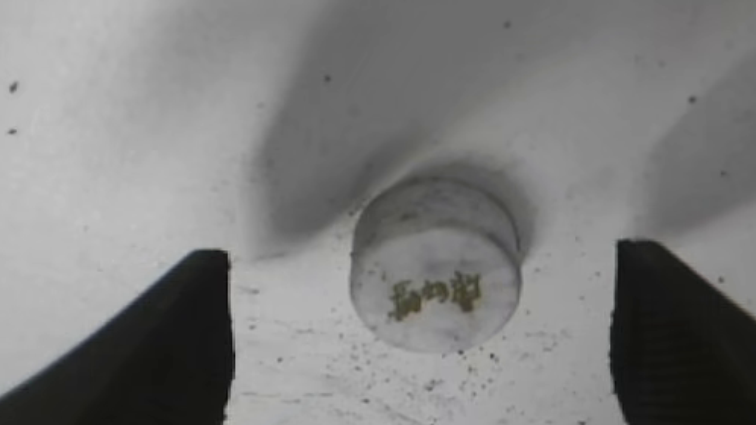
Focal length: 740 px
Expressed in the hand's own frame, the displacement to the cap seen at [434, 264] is 0.1 cm to the right, 0.7 cm up and 0.0 cm back.
